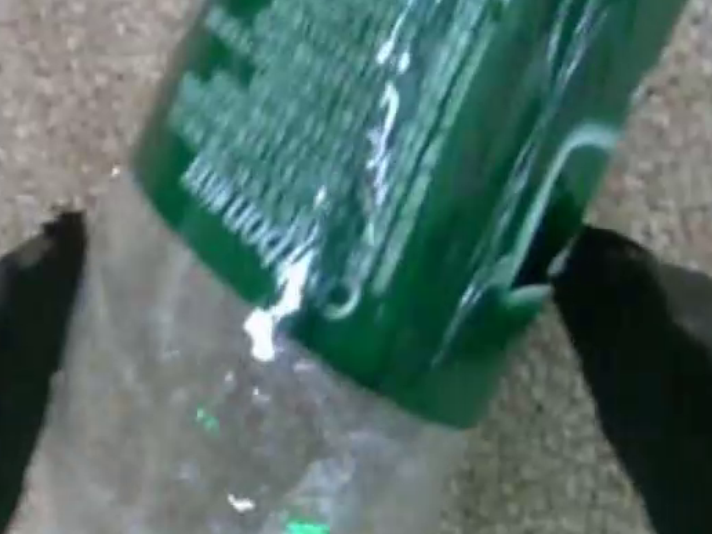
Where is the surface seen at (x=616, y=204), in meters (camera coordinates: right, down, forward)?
(0.047, -0.009, 0.133)

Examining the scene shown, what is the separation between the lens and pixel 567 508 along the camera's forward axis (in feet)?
0.441

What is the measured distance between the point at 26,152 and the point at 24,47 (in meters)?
0.017

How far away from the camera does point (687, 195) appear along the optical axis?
13.1 centimetres

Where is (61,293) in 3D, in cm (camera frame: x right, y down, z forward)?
(-5.1, 0.3, 11.0)

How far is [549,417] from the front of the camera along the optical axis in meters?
0.134

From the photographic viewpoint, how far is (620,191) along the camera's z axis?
133 millimetres

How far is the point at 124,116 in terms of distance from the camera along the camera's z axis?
13.7 cm

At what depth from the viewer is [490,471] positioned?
13.5cm

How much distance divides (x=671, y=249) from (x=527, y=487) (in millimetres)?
42

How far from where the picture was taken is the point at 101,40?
137 millimetres

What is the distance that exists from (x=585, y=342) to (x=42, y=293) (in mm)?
91

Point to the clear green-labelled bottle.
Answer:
(374, 101)

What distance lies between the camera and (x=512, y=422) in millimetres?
134
